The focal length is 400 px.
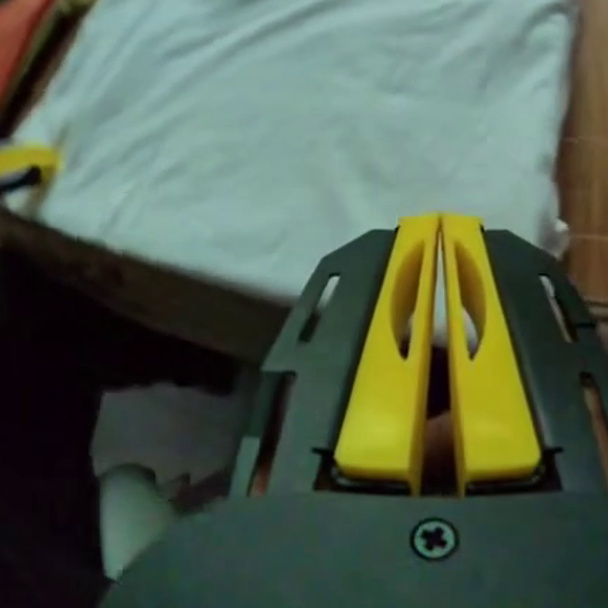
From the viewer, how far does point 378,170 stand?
0.741 feet

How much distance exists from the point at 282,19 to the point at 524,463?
370 millimetres

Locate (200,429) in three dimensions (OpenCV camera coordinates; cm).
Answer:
(-25.1, 28.7, 92.7)

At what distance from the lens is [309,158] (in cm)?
25.0

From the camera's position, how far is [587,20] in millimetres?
189

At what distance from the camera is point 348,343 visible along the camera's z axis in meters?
0.08

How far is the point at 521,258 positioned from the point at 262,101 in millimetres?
257

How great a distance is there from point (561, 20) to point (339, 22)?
0.577 feet

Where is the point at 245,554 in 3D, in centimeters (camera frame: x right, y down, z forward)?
(-1.1, 3.6, 5.4)

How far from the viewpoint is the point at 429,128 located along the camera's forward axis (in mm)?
217

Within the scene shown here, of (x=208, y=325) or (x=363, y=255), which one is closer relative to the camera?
(x=363, y=255)

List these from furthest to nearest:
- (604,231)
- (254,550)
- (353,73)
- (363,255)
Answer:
1. (353,73)
2. (604,231)
3. (363,255)
4. (254,550)

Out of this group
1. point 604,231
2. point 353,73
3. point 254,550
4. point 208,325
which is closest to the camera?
point 254,550

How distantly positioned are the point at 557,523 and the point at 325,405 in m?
0.04

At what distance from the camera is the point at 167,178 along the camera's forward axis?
0.30 m

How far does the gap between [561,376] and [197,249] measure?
244 mm

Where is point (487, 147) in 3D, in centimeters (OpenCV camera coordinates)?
(10.2, -9.0, 19.7)

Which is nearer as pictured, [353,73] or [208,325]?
[353,73]

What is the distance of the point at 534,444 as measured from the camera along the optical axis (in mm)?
58

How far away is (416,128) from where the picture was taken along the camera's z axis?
22.1 cm

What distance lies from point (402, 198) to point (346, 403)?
0.17 m

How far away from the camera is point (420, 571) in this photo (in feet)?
0.15

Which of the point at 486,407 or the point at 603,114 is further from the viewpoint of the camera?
the point at 603,114
